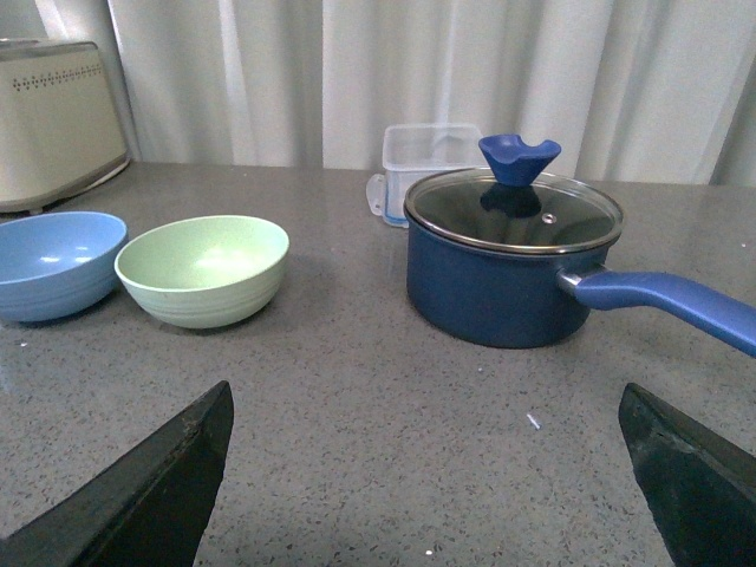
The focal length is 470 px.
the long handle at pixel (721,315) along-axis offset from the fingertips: 11.9 cm.
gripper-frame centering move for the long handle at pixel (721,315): Right: 16.2 cm, down: 5.8 cm.
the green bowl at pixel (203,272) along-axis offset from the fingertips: 30.7 cm.
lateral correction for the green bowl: Left: 17.1 cm.
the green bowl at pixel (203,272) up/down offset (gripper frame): Down: 13.4 cm.
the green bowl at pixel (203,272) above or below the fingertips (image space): Above.
